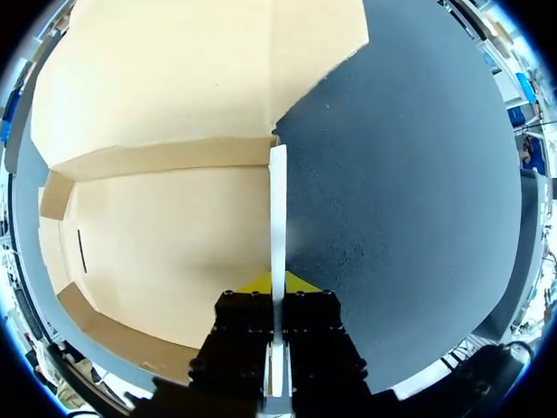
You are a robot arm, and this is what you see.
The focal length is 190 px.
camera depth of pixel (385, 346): 117 mm.
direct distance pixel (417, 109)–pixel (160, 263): 220 mm.
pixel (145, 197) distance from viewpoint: 98 mm.
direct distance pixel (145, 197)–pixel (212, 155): 53 mm.
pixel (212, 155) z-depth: 95 mm.
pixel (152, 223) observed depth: 101 mm.
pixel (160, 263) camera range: 104 mm.
